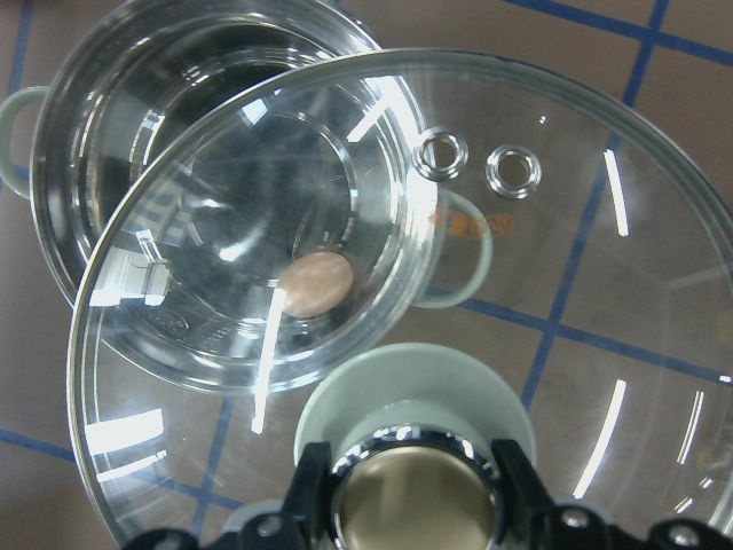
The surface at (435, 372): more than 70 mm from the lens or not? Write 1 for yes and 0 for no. 1
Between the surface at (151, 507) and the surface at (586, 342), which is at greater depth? surface at (586, 342)
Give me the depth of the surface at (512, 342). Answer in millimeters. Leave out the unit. 446
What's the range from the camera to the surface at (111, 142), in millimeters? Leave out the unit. 354
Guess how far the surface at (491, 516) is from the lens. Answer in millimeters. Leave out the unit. 131
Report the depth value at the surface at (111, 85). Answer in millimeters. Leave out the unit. 337
